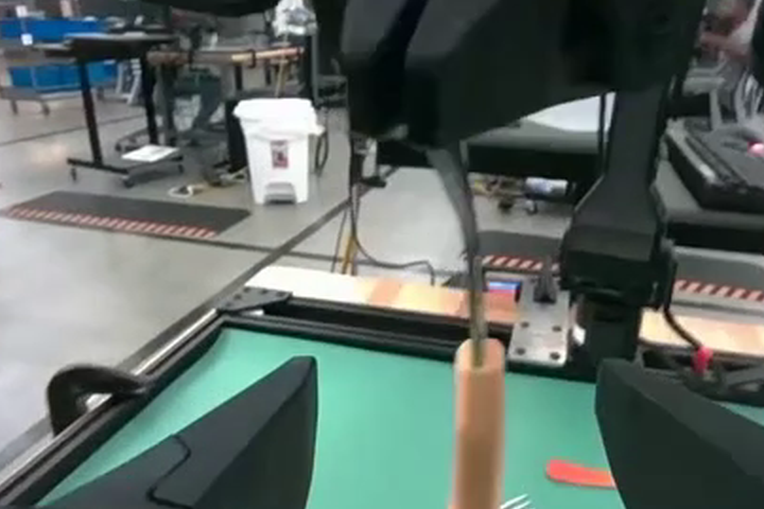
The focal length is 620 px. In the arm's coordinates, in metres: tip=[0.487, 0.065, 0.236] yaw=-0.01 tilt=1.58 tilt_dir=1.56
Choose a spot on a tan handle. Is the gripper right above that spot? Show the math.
Tan handle: at (477, 479)
Going straight down, the gripper lands at: (461, 383)
Gap right in the image ≈ 0.004 m
Gap up in the image ≈ -0.001 m
Image right, in the arm's axes = (cos(yaw), sin(yaw)) = (cos(-0.01), sin(-0.01)) = (1.000, -0.010)
Image up, in the arm's axes = (-sin(yaw), cos(yaw)) = (0.010, 1.000)
Move = gap right · image right + gap up · image up = 0.004 · (1.000, -0.010) + (-0.001) · (0.010, 1.000) = (0.004, -0.001) m
Target = tip + move = (0.487, 0.065) + (0.004, -0.001) = (0.491, 0.064) m
Length of the move = √(0.004² + (-0.001)²) = 0.004 m
Lined up (within 0.02 m)? 0.004 < 0.02, so yes
